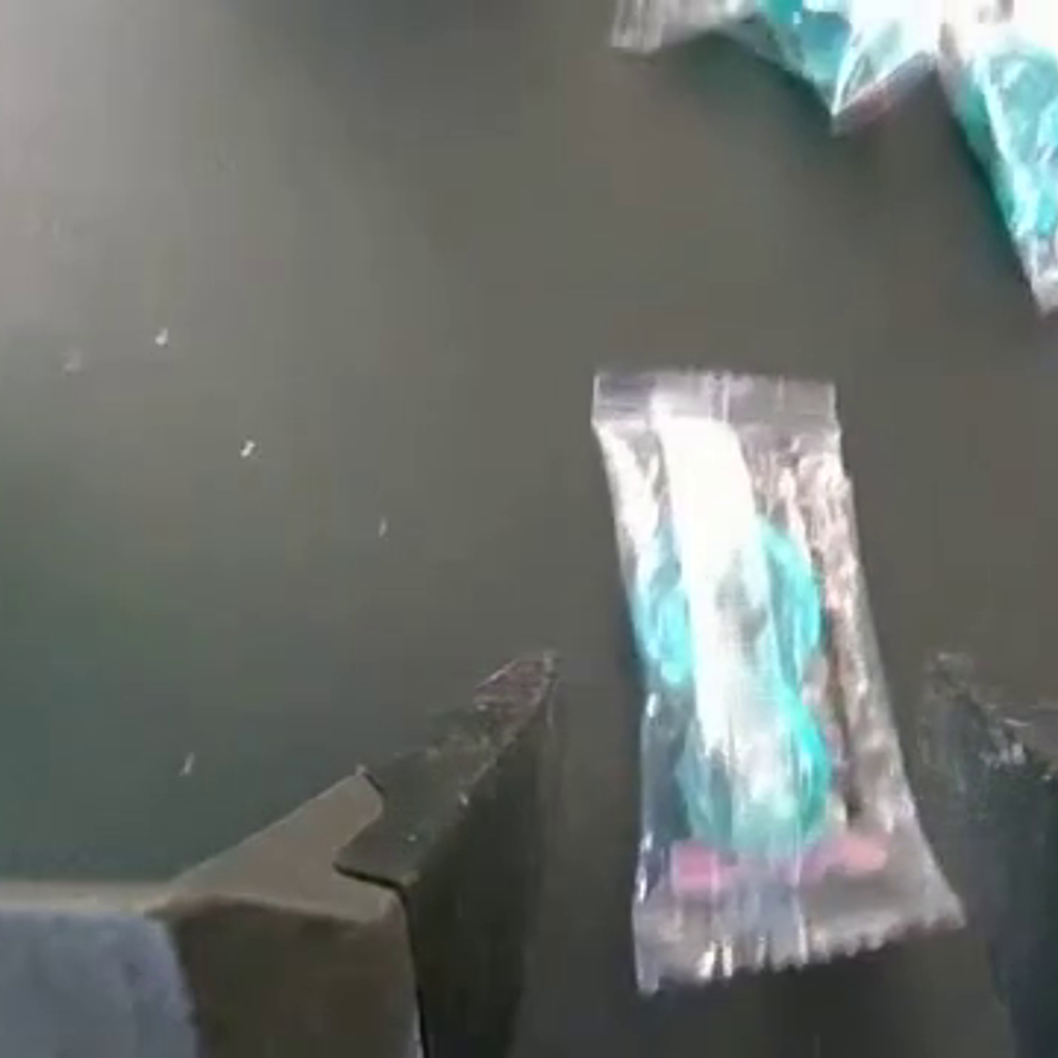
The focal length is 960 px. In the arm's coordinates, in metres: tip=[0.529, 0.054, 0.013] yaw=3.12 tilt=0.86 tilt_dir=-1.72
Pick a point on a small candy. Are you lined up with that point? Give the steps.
Small candy: pixel (736, 665)
Going straight down, the gripper lands at: (734, 735)
Error right in the picture ≈ 0.001 m
Error up in the picture ≈ 0.009 m
Picture right, in the arm's axes = (cos(yaw), sin(yaw)) = (cos(3.12), sin(3.12)) = (-1.000, 0.022)
Picture up, in the arm's axes = (-sin(yaw), cos(yaw)) = (-0.022, -1.000)
Move = error right · picture right + error up · picture up = 0.001 · (-1.000, 0.022) + 0.009 · (-0.022, -1.000) = (-0.001, -0.009) m
New position = tip + move = (0.529, 0.054) + (-0.001, -0.009) = (0.528, 0.045) m
Distance to move = √((-0.001)² + (-0.009)²) = 0.009 m
Lined up (within 0.02 m)? 0.009 < 0.02, so yes
